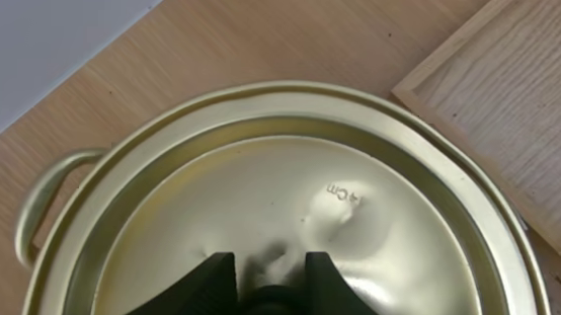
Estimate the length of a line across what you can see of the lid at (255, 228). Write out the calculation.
True span: about 16.4 cm
Edges: (67, 205), (533, 263)
Apparent span = sqrt((533 - 67)^2 + (263 - 205)^2) = 470 px
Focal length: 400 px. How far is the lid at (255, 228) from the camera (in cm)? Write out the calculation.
Distance from the camera = focal length * true span / apparent span = 400 * 16.4 / 470 = 14.0 cm
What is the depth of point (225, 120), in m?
0.141
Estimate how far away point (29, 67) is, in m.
0.245
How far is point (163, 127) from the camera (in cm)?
14.0
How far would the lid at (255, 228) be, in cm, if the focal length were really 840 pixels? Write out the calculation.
Distance from the camera = focal length * true span / apparent span = 840 * 16.4 / 470 = 29.3 cm
